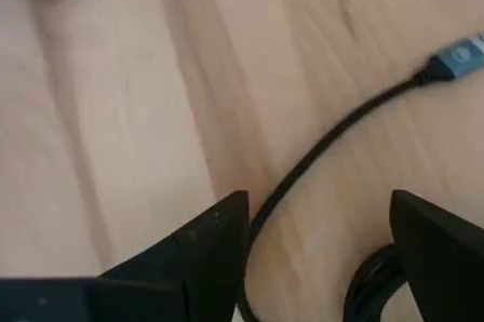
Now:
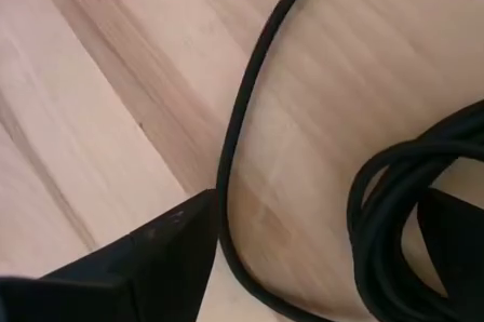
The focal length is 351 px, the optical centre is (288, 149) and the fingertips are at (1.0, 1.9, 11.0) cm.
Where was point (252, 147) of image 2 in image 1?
[298, 209]
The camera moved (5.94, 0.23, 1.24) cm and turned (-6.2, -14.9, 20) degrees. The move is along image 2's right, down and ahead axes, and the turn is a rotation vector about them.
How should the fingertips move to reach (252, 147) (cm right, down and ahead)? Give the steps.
Match in image 1: (298, 209)
Lens distortion: small
Corrected for the turn = (298, 209) rotated by (6.2, 14.9, -20) degrees = (404, 149)
Parallax in x = 404 - 252 = 152 px
Pixels from centre = 404 - 288 = 116 px
Depth = (focal length * move right - pixels from centre * move ahead) / parallax = (351 * 5.94 - 116 * 1.24) / 152 = (2084.94 - 143.84) / 152 = 1941.1 / 152 = 12.8 cm
Right of the camera = (x - centre x) * depth / focal length = (252 - 288) * 12.8 / 351 = -1.3 cm
Down from the camera = (y - centre y) * depth / focal length = (147 - 149) * 12.8 / 351 = -0.1 cm
From the fingertips = (right, down, depth) - fingertips = (-1.3, -0.1, 12.8) - (1.0, 1.9, 11.0) = (-2.3, -2.0, 1.8) cm
Is that point where the fingertips would close? no
